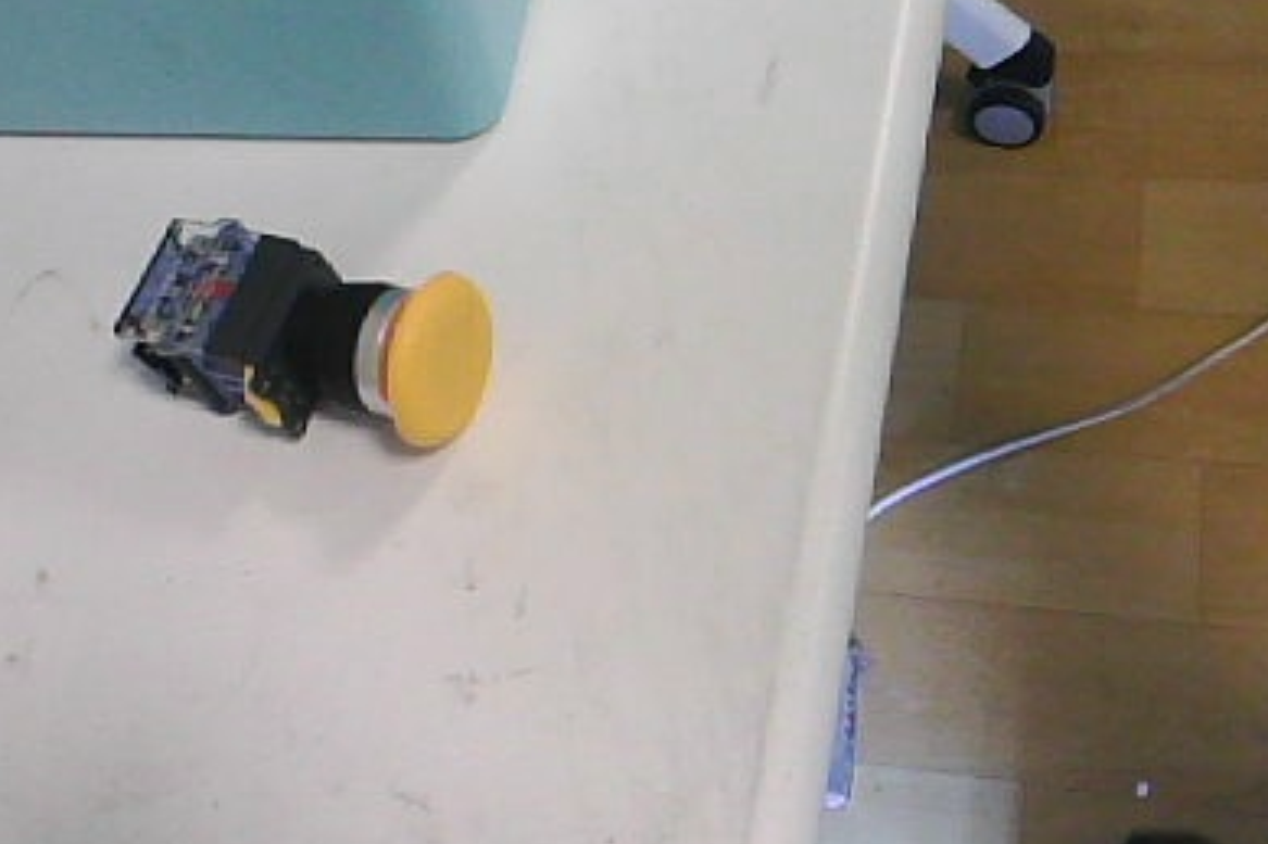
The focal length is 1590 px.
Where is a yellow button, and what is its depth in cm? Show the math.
Pixel: (441, 340)
Edges: (436, 278), (436, 444)
Size in the image = 444 − 278 = 166 px
Physical size ≈ 3.6 cm
Distance = focal length × physical size / size in the image = 1590 × 3.6 / 166 = 34.5 cm
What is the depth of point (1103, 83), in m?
1.248
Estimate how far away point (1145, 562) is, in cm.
107.7
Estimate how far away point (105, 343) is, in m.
0.381
